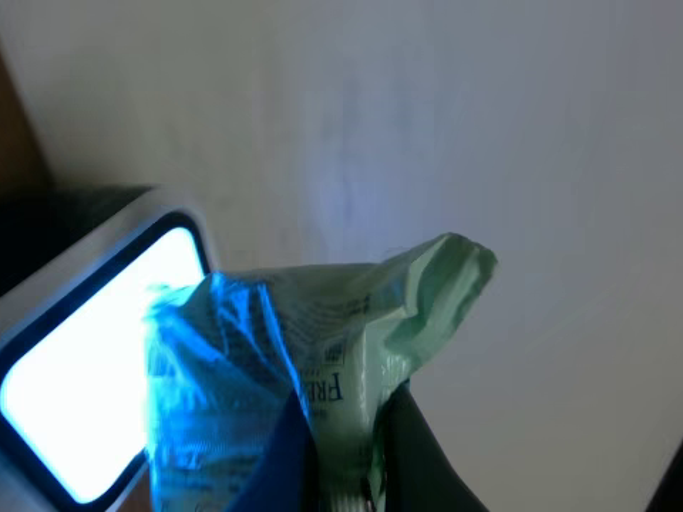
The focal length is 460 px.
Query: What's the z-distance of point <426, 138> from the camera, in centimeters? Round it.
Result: The camera is 19 cm from point <426, 138>.
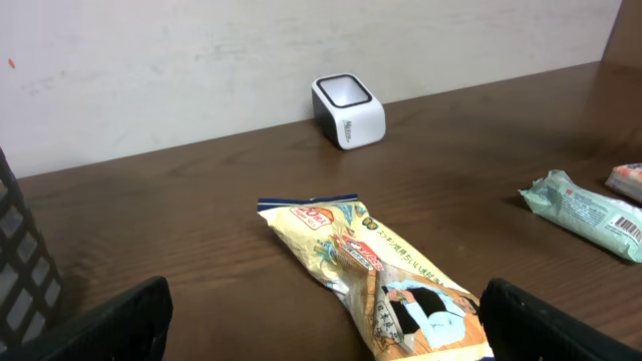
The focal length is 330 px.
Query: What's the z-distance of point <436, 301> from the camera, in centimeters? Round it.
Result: The camera is 21 cm from point <436, 301>.
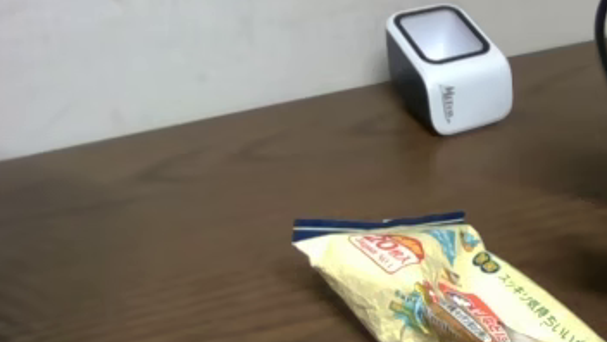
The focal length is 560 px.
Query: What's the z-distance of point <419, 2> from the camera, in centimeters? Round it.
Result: The camera is 60 cm from point <419, 2>.
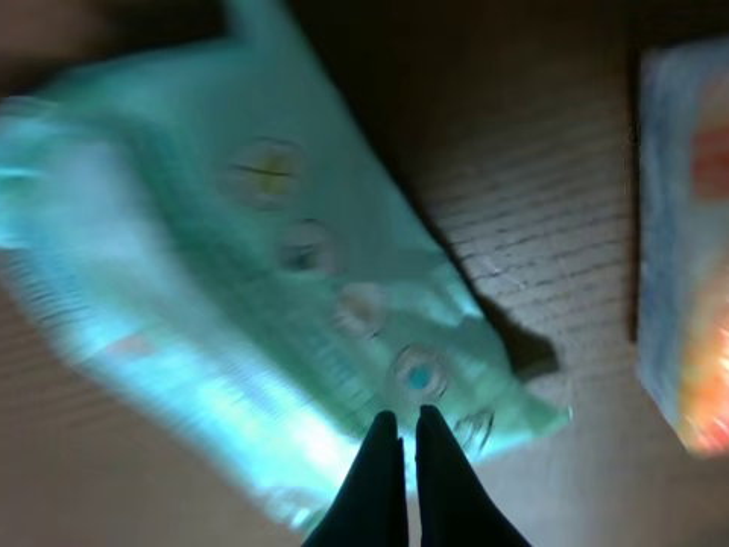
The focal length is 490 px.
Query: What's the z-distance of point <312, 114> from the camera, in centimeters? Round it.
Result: The camera is 9 cm from point <312, 114>.
